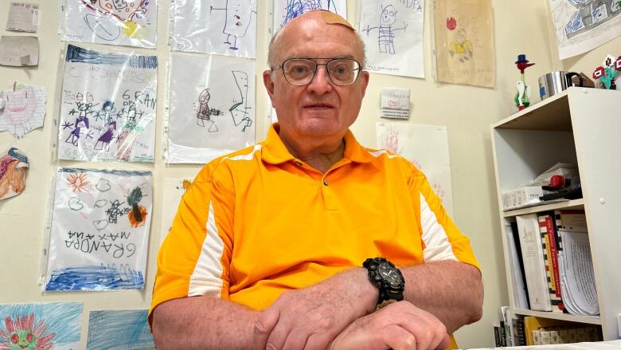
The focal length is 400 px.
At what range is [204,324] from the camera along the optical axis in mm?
675

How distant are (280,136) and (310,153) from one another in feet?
0.31

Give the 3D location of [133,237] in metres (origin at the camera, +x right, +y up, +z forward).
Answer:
(-0.52, -0.18, 1.15)

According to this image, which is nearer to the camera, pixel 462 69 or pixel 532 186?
pixel 532 186

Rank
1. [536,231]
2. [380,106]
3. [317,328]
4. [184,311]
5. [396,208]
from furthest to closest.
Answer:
[380,106]
[536,231]
[396,208]
[184,311]
[317,328]

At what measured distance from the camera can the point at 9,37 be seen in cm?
116

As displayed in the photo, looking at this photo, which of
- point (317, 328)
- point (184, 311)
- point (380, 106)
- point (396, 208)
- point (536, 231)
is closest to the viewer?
point (317, 328)

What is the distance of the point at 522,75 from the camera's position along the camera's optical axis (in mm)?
1405

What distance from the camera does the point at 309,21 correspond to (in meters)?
0.97

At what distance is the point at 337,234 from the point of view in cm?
85

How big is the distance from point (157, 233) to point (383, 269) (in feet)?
2.52

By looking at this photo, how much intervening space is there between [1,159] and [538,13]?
6.45 ft

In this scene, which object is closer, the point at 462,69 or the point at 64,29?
the point at 64,29

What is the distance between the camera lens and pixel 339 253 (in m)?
0.83

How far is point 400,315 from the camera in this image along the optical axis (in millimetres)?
511

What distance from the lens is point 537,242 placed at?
1.17m

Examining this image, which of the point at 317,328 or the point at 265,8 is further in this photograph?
the point at 265,8

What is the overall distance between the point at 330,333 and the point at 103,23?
3.87 feet

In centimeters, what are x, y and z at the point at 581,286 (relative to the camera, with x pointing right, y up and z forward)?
(75, -31, 109)

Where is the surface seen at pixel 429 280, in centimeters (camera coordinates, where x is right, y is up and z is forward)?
(23, -20, 75)

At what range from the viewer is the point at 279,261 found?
81 centimetres

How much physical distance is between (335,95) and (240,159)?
0.27 m

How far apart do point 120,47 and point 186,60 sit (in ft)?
0.66
